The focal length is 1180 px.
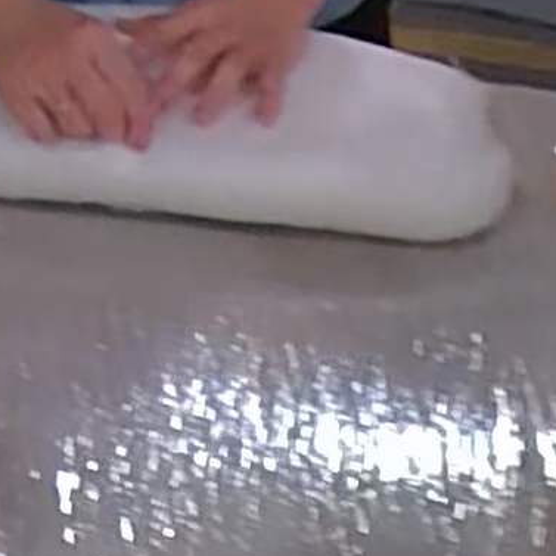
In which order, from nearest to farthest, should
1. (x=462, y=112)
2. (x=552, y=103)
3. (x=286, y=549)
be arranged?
(x=286, y=549)
(x=462, y=112)
(x=552, y=103)

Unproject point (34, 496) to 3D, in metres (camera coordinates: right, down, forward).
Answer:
(-0.144, 0.129, 0.692)

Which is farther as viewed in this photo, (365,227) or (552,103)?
(552,103)

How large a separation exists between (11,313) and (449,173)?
0.328m

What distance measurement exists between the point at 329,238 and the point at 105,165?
0.551 feet

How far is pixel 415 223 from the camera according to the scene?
0.860 m

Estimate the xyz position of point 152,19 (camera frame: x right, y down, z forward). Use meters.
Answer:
(-0.097, -0.200, 0.913)

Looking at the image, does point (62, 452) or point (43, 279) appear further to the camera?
point (43, 279)

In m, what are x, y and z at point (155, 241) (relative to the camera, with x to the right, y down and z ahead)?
(-0.088, -0.026, 0.843)

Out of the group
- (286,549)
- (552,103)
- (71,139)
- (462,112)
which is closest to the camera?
(286,549)

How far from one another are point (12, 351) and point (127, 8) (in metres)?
0.315

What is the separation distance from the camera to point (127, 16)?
3.037 ft

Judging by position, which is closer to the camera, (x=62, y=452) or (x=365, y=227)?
(x=62, y=452)

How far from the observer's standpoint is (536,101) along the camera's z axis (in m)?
1.063

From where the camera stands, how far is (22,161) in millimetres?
832

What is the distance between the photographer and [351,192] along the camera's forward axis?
0.862 meters

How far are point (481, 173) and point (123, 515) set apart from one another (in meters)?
0.356

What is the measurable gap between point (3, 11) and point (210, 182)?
184mm

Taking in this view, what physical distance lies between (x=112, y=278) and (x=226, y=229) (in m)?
0.089

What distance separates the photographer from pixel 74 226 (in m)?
0.838

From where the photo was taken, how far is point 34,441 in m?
0.731

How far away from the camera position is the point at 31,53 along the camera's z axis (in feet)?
2.557

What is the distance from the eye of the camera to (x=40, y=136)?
2.622 ft
